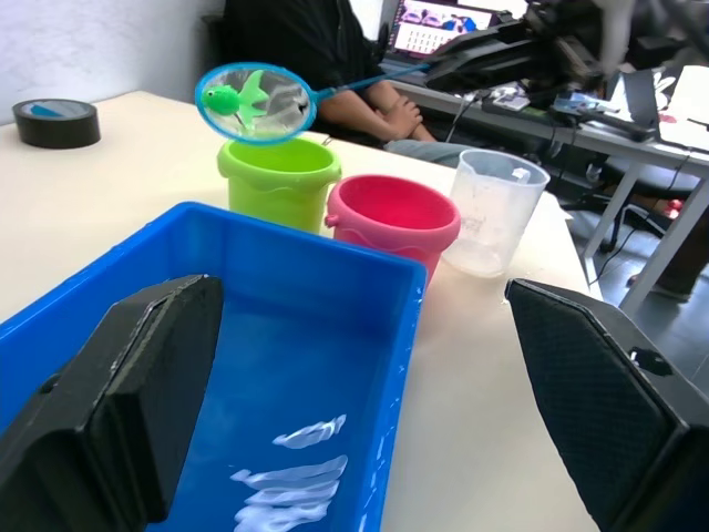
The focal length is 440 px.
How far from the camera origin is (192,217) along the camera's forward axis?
32.4 cm

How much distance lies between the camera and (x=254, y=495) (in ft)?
0.674

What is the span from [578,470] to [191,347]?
7.2cm

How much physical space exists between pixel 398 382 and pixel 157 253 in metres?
0.194

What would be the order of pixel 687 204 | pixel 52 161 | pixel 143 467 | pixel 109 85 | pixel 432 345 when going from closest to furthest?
pixel 143 467, pixel 432 345, pixel 52 161, pixel 109 85, pixel 687 204

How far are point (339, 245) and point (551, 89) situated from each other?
0.610 feet

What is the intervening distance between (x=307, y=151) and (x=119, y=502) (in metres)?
0.418

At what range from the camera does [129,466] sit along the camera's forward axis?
6.2 centimetres

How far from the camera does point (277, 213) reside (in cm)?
38.4

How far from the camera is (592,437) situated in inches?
2.76

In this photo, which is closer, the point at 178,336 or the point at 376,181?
the point at 178,336

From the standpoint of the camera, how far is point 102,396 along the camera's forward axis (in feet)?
0.189

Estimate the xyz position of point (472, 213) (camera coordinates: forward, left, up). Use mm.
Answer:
(421, -120, 55)

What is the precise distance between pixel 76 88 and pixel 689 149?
130.8cm

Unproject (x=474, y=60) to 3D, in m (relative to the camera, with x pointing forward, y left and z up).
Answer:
(0.281, -0.083, 0.137)

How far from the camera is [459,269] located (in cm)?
45.2

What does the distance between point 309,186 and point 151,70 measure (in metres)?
0.709

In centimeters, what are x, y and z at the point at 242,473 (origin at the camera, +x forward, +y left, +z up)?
(21.4, 5.2, -10.0)

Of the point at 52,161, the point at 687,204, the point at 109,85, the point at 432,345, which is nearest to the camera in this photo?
the point at 432,345

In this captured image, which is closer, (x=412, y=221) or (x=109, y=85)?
(x=412, y=221)

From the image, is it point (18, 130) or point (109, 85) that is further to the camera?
point (109, 85)

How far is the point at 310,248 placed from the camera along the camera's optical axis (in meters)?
0.314

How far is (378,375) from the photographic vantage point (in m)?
0.299
